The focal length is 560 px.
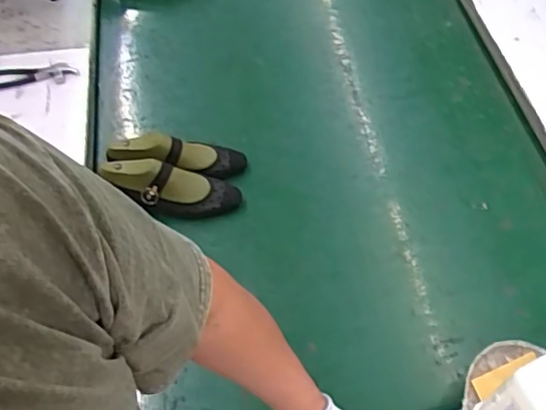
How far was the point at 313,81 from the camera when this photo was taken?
121.2 cm

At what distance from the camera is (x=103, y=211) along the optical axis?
305mm

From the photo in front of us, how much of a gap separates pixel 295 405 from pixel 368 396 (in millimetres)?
210

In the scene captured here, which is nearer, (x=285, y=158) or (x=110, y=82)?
(x=285, y=158)

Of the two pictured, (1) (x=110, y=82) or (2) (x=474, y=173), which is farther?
(1) (x=110, y=82)

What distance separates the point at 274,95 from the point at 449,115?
37.0 cm

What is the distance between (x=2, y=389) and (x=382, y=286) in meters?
0.721

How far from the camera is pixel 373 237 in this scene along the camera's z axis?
37.58 inches

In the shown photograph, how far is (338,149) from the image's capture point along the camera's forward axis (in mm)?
1085

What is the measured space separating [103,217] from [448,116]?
97.0 cm

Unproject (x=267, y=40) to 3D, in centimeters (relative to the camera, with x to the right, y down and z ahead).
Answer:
(-0.8, -36.4, 126.7)

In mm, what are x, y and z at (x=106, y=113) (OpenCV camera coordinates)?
(-334, -184, 1184)

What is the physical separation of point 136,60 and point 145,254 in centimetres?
104.9

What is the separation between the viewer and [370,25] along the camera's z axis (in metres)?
1.304

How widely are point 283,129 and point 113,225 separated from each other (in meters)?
0.848

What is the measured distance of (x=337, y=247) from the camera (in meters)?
0.947

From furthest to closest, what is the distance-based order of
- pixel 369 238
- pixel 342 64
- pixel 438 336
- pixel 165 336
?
pixel 342 64 → pixel 369 238 → pixel 438 336 → pixel 165 336

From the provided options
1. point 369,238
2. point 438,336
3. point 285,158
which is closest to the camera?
point 438,336

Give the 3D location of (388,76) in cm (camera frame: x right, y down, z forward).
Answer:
(24.9, -27.4, 119.5)

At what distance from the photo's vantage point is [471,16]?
1.297 metres

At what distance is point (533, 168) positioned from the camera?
1.015 meters

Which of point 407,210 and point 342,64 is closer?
point 407,210

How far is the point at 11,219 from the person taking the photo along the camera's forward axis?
0.240 meters
